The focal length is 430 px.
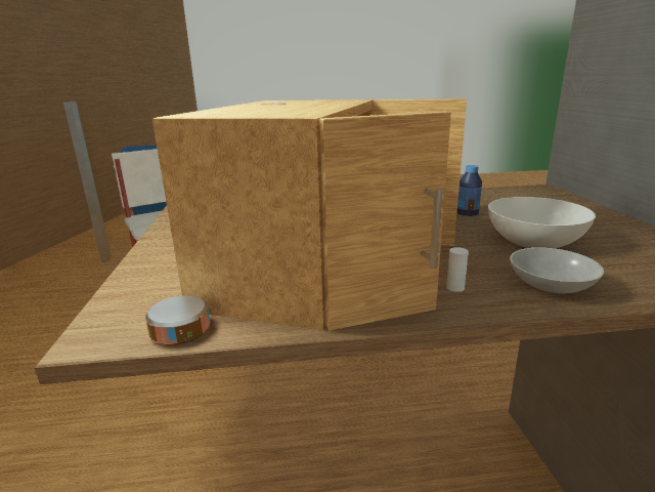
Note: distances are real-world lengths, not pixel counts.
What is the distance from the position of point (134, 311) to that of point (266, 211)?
0.949 ft

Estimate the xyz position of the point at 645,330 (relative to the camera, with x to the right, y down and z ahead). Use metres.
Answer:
(0.751, 0.200, 1.021)

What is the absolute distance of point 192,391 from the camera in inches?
73.37

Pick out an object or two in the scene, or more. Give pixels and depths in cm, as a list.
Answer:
- cylinder (456, 269): 69.9 cm
- can (177, 320): 58.5 cm
- bowl (556, 270): 75.9 cm

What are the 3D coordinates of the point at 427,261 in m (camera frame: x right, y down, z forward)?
(0.143, 0.023, 0.620)

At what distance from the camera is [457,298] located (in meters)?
0.691

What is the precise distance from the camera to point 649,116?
0.971 meters

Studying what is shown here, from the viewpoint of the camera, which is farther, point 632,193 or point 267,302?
point 632,193

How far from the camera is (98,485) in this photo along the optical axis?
144.3 centimetres

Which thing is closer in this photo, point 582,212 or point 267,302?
point 267,302

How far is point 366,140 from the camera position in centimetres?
52.9

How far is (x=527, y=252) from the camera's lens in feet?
2.538

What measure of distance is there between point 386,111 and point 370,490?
1.194 m

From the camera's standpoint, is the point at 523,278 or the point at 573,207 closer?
the point at 523,278

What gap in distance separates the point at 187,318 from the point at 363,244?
0.851ft

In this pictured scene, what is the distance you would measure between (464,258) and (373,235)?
198 mm

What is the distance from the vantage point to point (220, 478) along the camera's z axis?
145.6 cm

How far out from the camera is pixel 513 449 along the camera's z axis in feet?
5.037
